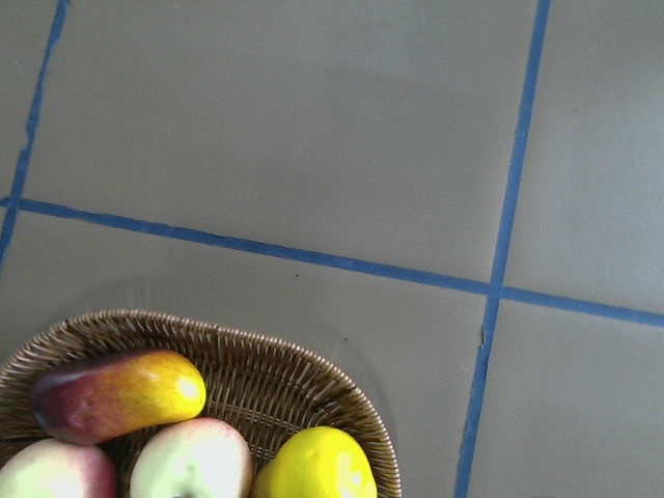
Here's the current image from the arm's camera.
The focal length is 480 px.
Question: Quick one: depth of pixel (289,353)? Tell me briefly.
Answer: 340 millimeters, roughly.

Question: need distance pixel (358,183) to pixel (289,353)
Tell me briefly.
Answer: approx 147 millimeters

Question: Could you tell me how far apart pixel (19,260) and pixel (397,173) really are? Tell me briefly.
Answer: approx 319 millimeters

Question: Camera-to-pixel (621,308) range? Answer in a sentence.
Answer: The depth is 382 millimeters.

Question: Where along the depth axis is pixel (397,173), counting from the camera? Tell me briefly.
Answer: Somewhere near 392 millimeters.

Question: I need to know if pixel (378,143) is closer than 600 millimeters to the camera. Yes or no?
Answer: yes

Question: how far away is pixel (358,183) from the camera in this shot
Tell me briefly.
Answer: About 392 millimeters from the camera.

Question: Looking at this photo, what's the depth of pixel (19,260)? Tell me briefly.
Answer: Roughly 393 millimeters from the viewpoint.

